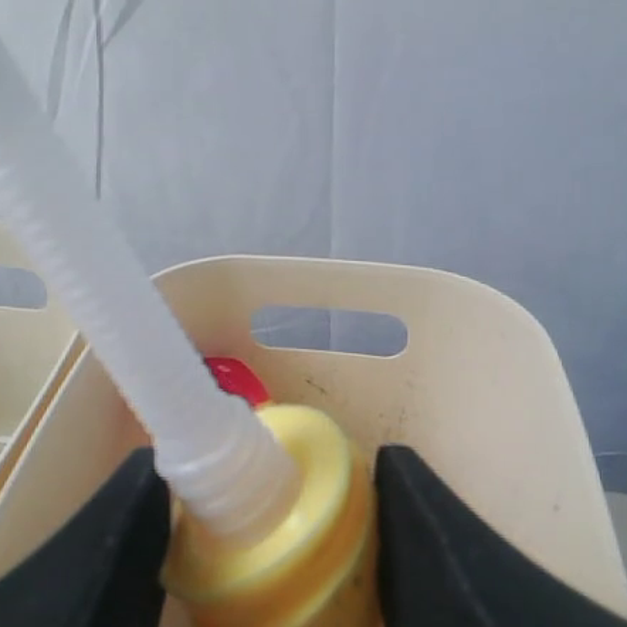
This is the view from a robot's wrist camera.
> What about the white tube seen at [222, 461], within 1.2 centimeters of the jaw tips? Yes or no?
No
